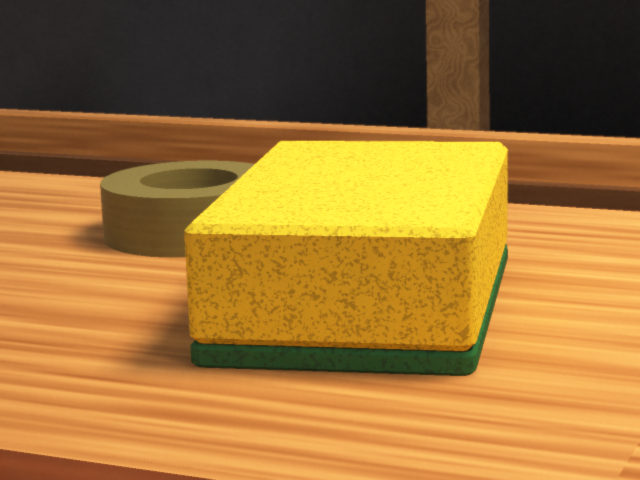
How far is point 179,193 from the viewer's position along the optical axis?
50.3 cm

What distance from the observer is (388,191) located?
1.370 feet

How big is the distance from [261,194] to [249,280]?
37 millimetres

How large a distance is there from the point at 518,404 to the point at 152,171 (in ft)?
0.681

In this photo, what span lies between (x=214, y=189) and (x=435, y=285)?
14.3 cm

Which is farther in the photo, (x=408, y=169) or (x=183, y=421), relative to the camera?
(x=408, y=169)

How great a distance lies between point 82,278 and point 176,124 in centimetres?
30.7

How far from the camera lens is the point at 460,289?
37.9cm

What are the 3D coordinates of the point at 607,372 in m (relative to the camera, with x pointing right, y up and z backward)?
(0.069, -0.032, -0.385)

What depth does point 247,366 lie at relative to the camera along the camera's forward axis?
0.394m

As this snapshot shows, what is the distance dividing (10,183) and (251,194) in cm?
22.2

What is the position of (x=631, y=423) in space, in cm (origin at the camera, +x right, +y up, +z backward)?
(6.8, -4.0, -35.2)

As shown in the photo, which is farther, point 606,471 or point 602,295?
point 602,295

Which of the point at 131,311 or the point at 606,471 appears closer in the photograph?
the point at 606,471

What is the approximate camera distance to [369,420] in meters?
0.359

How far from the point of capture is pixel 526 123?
364.4 centimetres

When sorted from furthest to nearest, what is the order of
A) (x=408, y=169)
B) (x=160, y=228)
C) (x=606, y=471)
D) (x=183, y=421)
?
1. (x=160, y=228)
2. (x=408, y=169)
3. (x=183, y=421)
4. (x=606, y=471)

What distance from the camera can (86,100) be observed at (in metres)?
4.175

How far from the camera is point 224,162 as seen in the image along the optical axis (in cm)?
54.8

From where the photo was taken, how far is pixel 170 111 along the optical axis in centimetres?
406.7

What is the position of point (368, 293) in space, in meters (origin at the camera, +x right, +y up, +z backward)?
(0.012, -0.013, -0.384)

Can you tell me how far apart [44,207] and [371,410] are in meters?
0.243

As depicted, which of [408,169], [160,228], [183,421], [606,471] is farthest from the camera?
[160,228]
